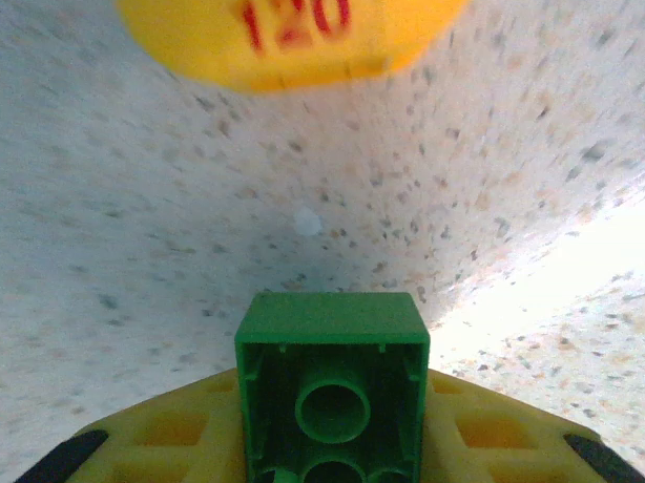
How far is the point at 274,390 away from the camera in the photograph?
0.085 meters

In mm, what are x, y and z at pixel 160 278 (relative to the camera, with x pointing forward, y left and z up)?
(117, 46, -11)

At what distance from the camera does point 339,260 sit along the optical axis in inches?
4.38

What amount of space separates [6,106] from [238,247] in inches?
2.77

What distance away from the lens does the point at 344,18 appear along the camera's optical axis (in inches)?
2.64

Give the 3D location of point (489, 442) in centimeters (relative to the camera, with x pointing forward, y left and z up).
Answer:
(7.0, -2.9, -3.5)

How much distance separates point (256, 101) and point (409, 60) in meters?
0.038

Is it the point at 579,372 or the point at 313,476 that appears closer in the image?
the point at 313,476

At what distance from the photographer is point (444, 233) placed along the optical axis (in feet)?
0.351

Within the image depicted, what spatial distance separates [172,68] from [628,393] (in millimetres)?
143

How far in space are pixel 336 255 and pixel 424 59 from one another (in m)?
0.053

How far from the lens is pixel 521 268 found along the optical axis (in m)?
0.108

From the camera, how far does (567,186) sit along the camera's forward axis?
0.102 m

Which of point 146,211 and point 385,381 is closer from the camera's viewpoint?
point 385,381

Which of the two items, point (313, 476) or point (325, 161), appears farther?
point (325, 161)

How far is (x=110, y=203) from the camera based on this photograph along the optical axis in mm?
111

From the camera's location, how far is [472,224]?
0.106m

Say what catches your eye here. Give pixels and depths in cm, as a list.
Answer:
- green brick (332,393): 8.5 cm
